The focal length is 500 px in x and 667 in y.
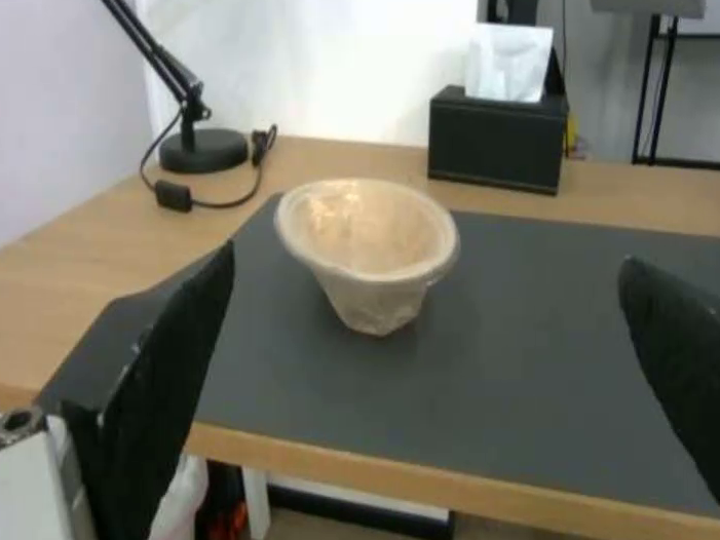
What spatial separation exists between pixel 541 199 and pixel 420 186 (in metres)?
0.177

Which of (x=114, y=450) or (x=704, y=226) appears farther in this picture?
(x=704, y=226)

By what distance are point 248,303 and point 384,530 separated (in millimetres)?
949

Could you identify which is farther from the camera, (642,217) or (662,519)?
(642,217)

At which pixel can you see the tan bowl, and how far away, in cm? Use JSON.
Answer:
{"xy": [368, 248], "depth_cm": 52.2}

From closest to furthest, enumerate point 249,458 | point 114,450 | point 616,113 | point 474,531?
point 114,450 → point 249,458 → point 474,531 → point 616,113

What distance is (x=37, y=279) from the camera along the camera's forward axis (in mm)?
545

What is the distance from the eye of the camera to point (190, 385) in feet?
0.367

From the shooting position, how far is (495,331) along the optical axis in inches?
17.80

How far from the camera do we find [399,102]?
0.922 meters

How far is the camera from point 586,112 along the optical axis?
2884 millimetres

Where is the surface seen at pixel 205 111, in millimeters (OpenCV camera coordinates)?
(-252, -197, 840)

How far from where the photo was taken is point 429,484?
1.111 feet

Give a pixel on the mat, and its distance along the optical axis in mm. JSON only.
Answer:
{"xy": [531, 354], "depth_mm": 424}

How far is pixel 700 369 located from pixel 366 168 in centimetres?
74.1

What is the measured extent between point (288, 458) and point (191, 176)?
1.730ft

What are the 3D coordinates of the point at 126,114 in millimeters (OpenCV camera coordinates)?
(-478, -241, 1053)

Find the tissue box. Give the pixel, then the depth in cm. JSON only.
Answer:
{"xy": [498, 139], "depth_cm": 72.0}

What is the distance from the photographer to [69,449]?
3.11 inches

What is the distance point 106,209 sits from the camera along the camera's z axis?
2.277ft
